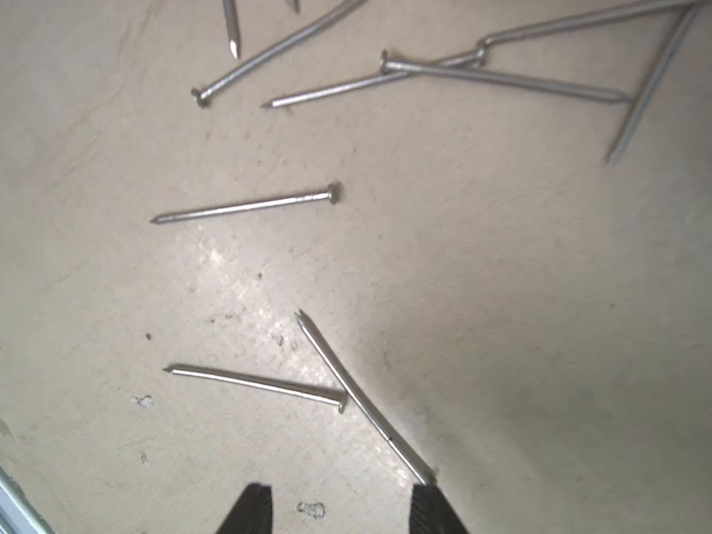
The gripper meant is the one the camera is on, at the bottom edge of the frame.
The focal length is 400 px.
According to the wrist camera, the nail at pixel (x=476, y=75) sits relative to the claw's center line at 86 mm up.
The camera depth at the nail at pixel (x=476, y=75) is 125 mm.
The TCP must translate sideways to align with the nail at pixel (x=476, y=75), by 41 mm to the right.
